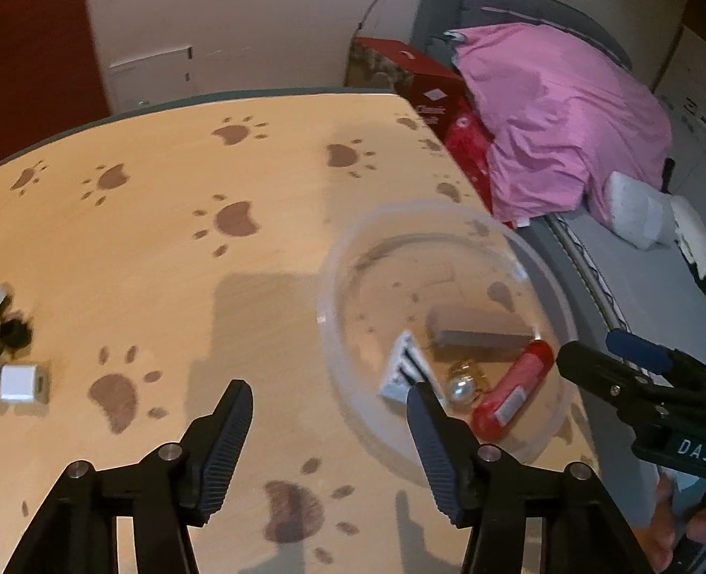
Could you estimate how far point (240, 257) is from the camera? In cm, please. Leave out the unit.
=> 25.6
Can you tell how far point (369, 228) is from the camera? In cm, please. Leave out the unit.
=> 26.1
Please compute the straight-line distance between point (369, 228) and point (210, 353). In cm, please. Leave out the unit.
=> 15.3
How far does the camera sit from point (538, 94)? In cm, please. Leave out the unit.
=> 88.6
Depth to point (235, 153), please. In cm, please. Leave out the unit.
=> 31.9
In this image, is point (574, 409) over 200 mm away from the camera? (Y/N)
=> Y
